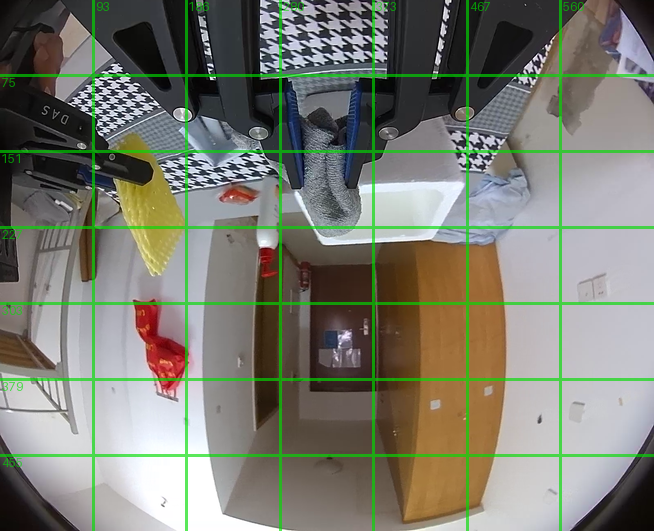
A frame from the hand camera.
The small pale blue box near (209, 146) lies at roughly 34 centimeters from the camera.
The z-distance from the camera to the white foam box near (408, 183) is 23 centimeters.
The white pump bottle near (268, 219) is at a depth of 46 centimeters.
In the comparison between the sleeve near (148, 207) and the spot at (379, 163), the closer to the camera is the sleeve near (148, 207).
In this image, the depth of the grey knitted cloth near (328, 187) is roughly 12 centimeters.
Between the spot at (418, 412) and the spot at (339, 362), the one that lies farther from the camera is the spot at (339, 362).
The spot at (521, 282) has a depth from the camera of 108 centimeters.
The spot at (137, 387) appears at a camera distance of 122 centimeters.
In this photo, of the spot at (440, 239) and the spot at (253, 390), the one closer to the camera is the spot at (440, 239).
